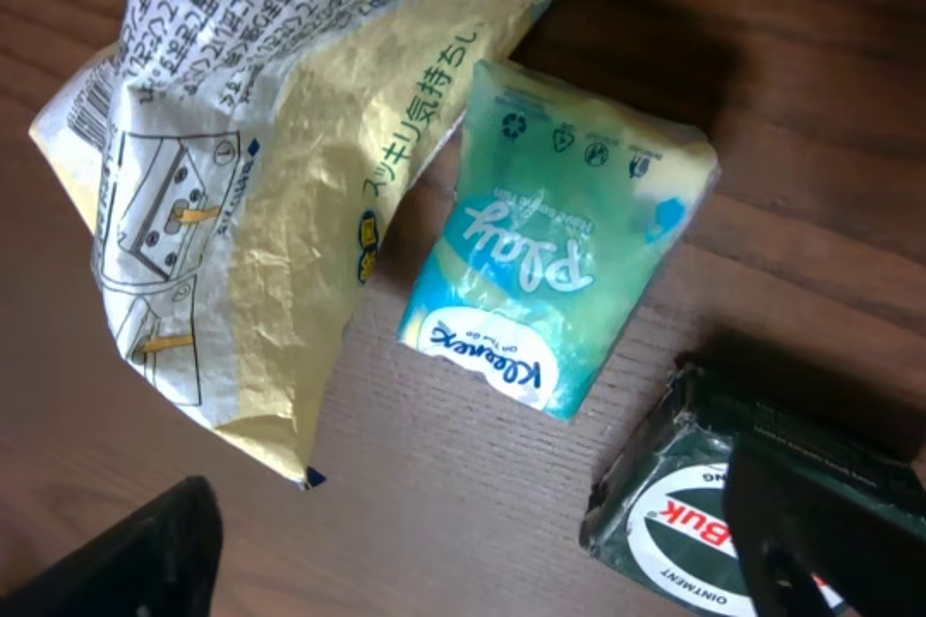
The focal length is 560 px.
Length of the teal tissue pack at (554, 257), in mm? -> 70
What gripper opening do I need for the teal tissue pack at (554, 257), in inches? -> 1.7
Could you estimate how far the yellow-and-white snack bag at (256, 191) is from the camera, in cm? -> 10.6
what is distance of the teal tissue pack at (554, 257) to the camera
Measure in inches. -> 4.6
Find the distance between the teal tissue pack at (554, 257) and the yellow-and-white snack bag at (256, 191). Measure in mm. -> 61
